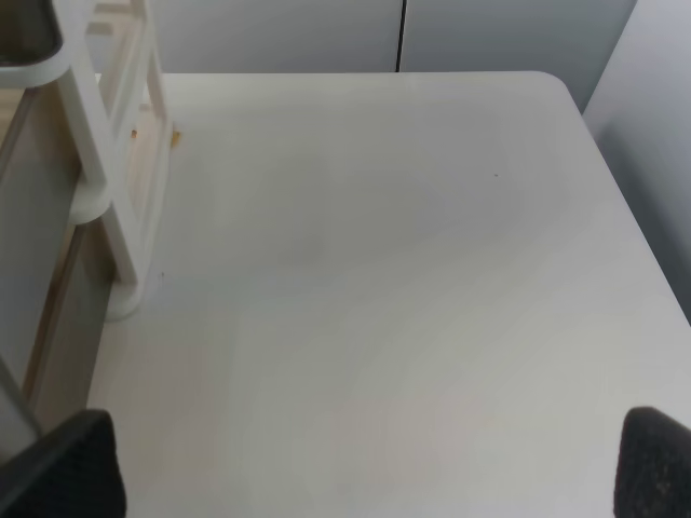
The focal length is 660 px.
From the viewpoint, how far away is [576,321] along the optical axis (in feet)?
1.555

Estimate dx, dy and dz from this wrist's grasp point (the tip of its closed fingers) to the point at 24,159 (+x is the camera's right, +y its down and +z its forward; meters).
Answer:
(-0.151, -0.076, 0.185)

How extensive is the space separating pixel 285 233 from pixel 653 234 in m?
0.416

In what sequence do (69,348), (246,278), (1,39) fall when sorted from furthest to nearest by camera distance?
(246,278)
(69,348)
(1,39)

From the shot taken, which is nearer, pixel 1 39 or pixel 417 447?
pixel 1 39

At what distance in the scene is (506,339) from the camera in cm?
45.9

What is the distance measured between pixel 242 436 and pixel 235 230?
170mm

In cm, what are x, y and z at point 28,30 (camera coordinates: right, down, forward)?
(-14.3, -10.3, 29.8)

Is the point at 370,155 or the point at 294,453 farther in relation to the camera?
the point at 370,155

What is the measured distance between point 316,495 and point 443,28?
1.778 ft

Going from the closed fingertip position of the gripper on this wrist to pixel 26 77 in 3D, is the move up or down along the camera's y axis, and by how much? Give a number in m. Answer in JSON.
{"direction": "up", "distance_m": 0.115}

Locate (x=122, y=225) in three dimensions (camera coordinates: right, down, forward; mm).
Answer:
(-140, -22, 412)

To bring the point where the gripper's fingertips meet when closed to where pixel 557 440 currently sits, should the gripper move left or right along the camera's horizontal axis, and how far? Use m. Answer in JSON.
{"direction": "right", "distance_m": 0.128}

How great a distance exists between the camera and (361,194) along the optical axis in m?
0.541

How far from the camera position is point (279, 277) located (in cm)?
47.9

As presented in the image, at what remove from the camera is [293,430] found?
1.324ft

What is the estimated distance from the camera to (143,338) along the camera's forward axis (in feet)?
1.437

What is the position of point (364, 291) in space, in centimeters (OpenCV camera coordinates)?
(1.2, 2.3, 47.6)

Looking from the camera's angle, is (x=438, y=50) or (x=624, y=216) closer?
(x=624, y=216)

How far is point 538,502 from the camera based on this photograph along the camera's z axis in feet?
1.269

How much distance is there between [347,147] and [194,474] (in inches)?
12.17

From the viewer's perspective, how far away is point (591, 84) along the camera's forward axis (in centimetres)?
81.6

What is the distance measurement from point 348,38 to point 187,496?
528 millimetres

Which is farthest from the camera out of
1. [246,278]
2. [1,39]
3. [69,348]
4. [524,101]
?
[524,101]

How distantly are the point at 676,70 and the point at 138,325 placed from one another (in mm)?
563

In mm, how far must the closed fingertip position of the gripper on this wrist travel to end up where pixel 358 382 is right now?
312

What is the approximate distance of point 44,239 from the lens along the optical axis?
0.332 m
